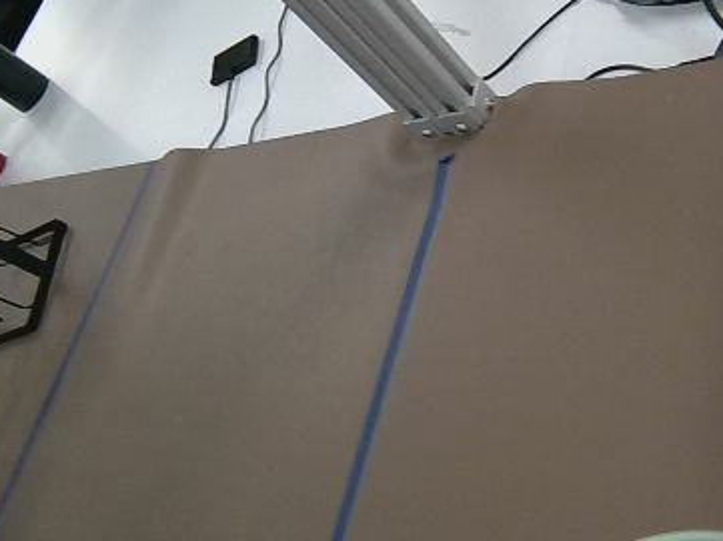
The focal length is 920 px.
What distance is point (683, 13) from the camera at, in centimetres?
75 centimetres.
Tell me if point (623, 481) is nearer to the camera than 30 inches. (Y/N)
Y.
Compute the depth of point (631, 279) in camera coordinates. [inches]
21 inches.
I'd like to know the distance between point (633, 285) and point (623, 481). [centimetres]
12 centimetres.
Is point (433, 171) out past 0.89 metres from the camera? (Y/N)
N.
